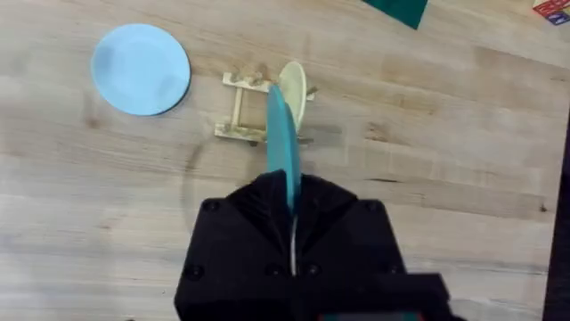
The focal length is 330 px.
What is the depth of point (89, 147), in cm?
40.3
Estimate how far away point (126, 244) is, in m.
0.41
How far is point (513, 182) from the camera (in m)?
0.56
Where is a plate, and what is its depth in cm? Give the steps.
Pixel: (141, 72)
Edges: (106, 35), (175, 104)
Size in pixels = sqrt((175 - 106)^2 + (104 - 35)^2) = 98 px
Physical size ≈ 11.6 cm
Distance = focal length * physical size / size in pixels = 330 * 11.6 / 98 = 39.1 cm
